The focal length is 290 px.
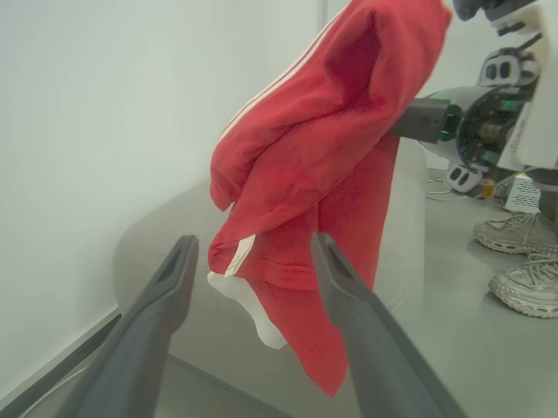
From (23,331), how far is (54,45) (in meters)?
0.531

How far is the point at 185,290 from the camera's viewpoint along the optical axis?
0.089 metres

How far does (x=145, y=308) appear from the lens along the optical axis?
0.245 ft

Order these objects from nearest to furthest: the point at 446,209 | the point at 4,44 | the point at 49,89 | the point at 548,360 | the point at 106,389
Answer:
the point at 106,389 < the point at 4,44 < the point at 49,89 < the point at 548,360 < the point at 446,209

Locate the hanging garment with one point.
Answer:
(317, 146)

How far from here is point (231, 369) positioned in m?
0.464

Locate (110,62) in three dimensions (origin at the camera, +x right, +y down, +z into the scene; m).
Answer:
(-0.337, -0.293, 0.528)

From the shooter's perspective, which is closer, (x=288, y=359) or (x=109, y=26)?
(x=288, y=359)

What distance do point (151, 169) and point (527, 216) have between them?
1.132 meters

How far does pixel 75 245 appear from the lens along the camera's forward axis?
56.2 cm

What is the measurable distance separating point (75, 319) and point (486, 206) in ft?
4.829

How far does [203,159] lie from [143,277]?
0.478m

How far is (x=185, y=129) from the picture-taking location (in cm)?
77.2

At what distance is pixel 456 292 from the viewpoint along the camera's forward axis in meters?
0.811

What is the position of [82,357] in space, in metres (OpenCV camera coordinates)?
(-0.452, 0.343, 0.614)

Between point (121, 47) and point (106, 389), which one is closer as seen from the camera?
point (106, 389)

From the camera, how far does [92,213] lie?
0.581 meters

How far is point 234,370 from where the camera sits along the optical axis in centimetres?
46.2
